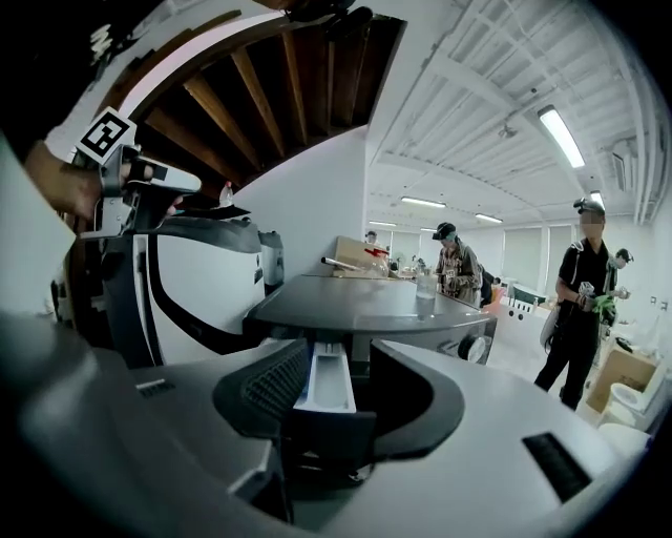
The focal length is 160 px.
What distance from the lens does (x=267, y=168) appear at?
56.65 inches

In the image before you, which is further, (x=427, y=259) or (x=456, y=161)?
(x=427, y=259)

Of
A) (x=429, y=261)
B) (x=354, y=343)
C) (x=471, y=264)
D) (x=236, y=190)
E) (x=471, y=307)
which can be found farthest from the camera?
(x=429, y=261)

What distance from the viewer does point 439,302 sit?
16.53 inches

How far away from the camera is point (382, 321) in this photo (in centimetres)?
29.0

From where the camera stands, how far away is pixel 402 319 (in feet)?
0.97

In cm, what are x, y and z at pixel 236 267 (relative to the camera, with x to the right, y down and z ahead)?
(-31.2, 1.5, 45.4)

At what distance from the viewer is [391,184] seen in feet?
10.68

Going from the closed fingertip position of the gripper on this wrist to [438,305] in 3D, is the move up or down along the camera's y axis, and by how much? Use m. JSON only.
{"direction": "down", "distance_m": 0.066}

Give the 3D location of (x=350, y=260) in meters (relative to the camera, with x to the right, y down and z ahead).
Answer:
(0.143, -0.027, 1.561)

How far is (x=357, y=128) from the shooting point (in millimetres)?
1533

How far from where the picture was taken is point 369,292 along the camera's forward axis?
507 millimetres

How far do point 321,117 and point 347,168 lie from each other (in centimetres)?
59.3

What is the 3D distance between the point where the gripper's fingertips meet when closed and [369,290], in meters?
0.46

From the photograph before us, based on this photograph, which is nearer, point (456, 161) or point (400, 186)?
point (456, 161)

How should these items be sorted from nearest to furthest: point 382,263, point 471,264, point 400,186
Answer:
point 382,263 < point 471,264 < point 400,186

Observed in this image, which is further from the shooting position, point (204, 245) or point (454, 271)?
point (454, 271)

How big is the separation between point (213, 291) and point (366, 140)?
2.10m

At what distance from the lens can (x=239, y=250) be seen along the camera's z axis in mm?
466

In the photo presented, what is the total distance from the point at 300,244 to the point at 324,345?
4.811 feet

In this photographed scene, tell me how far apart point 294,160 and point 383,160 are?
4.752 ft

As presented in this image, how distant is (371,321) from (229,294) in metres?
0.41

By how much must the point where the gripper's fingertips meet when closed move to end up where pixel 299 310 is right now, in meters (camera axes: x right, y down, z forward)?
(-0.067, 0.046, 0.210)

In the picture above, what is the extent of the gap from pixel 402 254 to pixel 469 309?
5869 millimetres

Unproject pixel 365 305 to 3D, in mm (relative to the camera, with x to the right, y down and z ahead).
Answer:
(75, 106, 384)

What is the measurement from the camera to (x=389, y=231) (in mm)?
5765

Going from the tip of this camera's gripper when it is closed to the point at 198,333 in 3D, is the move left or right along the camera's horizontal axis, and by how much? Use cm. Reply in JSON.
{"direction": "left", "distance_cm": 39.5}
